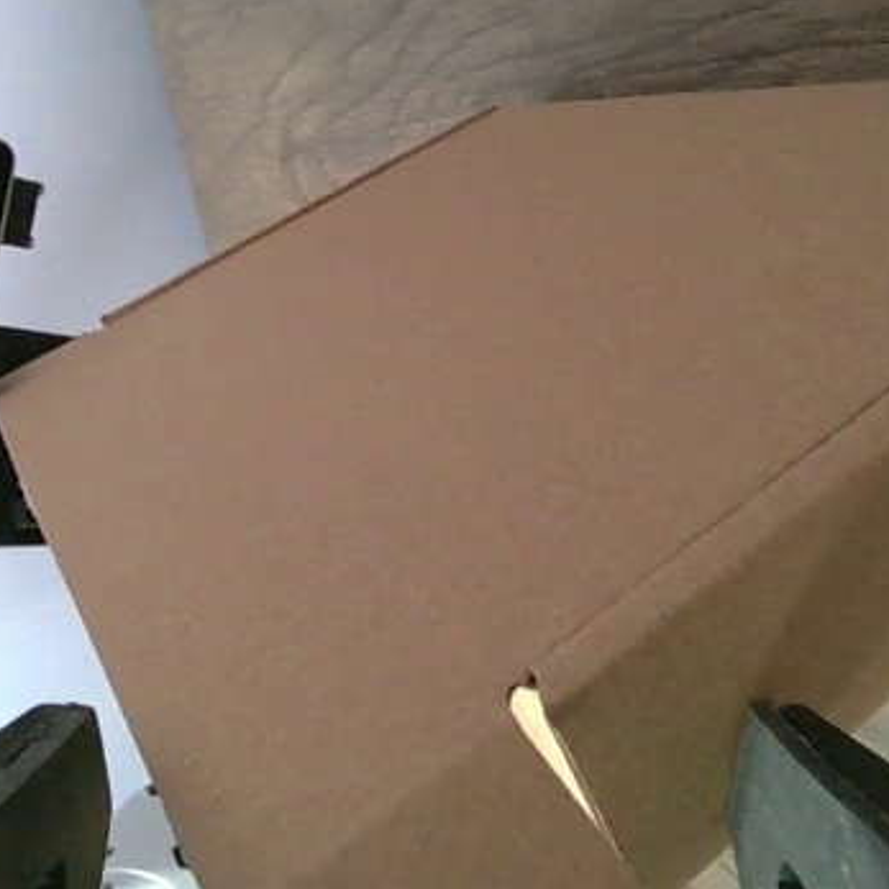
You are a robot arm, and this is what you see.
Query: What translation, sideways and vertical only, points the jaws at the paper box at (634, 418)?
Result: 2.3 centimetres right, 2.4 centimetres up
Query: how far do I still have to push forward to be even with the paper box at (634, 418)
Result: ~2.5 centimetres
